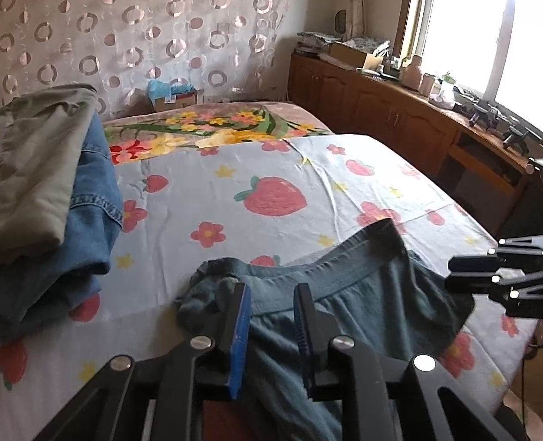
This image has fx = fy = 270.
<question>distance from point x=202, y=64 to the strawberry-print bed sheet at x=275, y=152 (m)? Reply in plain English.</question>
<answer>They're about 1.737 metres apart.</answer>
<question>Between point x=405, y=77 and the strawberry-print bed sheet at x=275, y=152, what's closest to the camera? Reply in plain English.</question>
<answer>The strawberry-print bed sheet at x=275, y=152 is nearer the lens.</answer>
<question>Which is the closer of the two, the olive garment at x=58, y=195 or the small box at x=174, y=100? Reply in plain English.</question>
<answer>Closer: the olive garment</answer>
